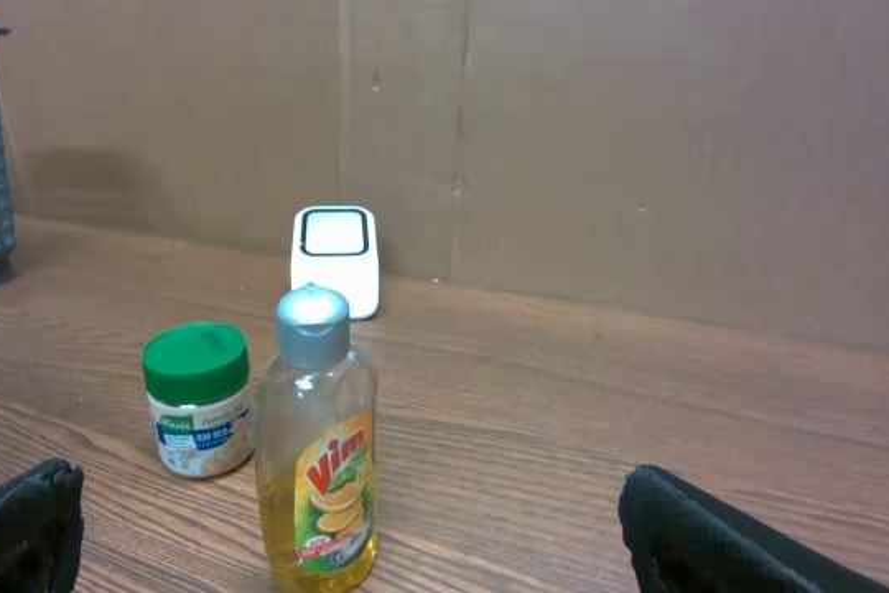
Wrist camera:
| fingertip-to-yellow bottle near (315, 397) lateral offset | left: 0.023 m |
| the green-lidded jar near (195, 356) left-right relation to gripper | left |
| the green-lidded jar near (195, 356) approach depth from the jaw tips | 0.215 m |
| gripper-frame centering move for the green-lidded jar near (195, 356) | left: 0.109 m / down: 0.103 m |
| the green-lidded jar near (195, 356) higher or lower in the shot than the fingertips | higher |
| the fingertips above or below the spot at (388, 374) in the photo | below |
